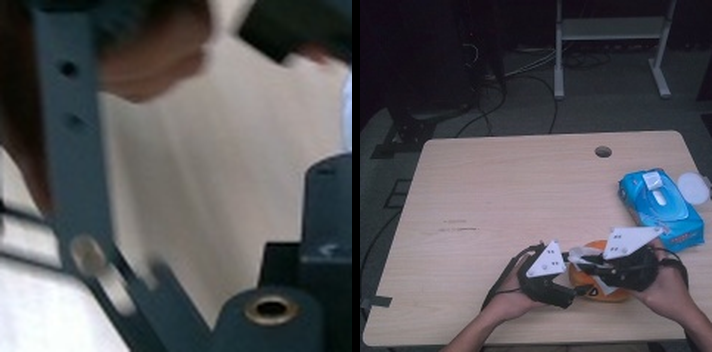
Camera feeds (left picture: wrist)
### Can you tell how far the surface at <190, 146> is from the camera (mm)? A rough figure will do.
266 mm.

### Camera-to-surface at <193, 329> range (mm)? A rough figure will do.
122 mm.

### How far is the surface at <234, 214> located from the surface at <350, 181> (mm)? A rough figure will do.
156 mm.

### If you stretched a string from the surface at <60, 161> straight to the surface at <214, 78>, how long would it be (mm)? A rough figure will do.
173 mm.

